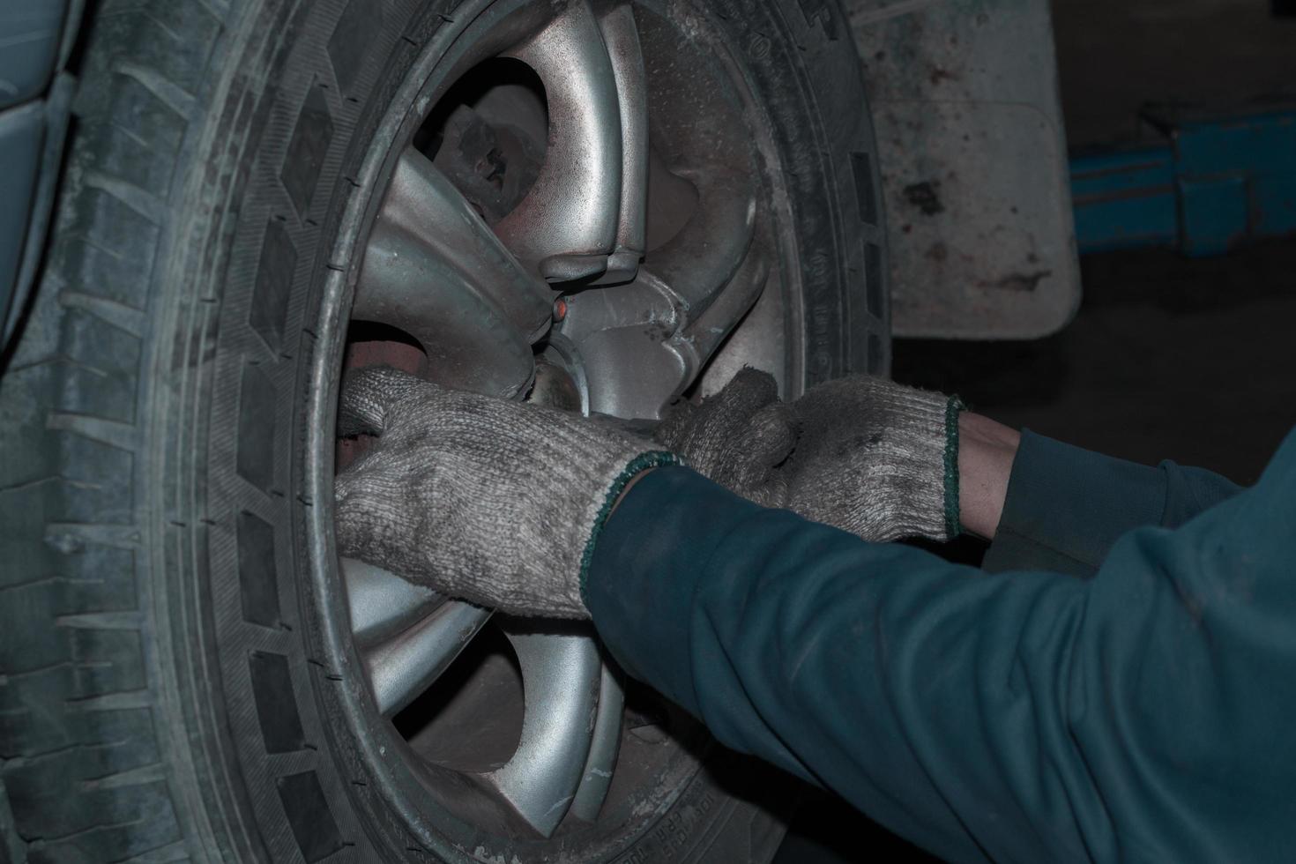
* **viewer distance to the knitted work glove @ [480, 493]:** 1.157 m
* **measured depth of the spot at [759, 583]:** 1.079 m
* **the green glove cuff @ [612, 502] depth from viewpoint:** 1.137 m
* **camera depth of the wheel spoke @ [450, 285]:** 1.195 m
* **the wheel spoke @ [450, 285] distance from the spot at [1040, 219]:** 0.667 m
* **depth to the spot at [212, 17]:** 1.003 m
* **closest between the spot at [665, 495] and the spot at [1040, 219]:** the spot at [665, 495]
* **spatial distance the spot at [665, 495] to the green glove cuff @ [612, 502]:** 0.032 m
